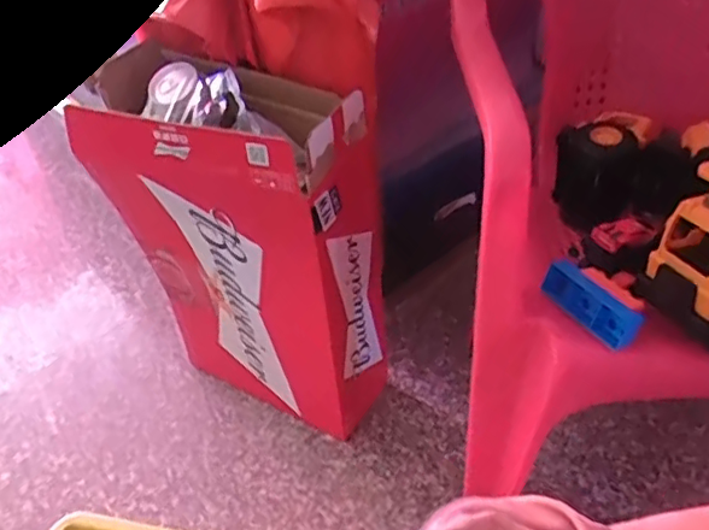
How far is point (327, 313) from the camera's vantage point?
0.74 meters

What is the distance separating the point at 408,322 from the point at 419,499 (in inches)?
11.58

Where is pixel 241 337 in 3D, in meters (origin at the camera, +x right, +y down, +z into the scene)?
(-0.144, 0.093, 0.873)

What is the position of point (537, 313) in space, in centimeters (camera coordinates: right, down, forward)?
(16.2, 4.3, 60.5)

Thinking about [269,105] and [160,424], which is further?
[160,424]

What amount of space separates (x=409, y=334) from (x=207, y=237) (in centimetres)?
42.0

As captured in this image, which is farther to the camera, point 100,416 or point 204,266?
point 100,416

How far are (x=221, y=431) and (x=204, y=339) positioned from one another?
0.427ft

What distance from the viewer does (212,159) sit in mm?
627

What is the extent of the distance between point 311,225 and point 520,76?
1.708ft

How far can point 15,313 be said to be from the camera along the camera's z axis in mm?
1124

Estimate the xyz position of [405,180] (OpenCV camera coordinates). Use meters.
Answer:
(0.075, -0.124, 0.993)

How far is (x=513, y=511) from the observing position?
0.757ft

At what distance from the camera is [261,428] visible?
94.2 centimetres

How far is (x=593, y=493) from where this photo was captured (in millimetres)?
854

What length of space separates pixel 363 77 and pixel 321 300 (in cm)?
23.5

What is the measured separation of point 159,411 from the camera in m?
0.97

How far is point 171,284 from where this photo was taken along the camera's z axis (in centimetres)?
86.3

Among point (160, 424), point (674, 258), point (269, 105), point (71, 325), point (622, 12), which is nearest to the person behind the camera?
point (674, 258)

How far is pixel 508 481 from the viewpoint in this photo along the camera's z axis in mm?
645

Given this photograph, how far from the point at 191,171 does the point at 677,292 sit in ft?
1.47

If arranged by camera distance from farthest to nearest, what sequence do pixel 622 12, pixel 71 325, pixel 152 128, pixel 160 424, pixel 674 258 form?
pixel 71 325
pixel 160 424
pixel 622 12
pixel 152 128
pixel 674 258

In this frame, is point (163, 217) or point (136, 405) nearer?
point (163, 217)
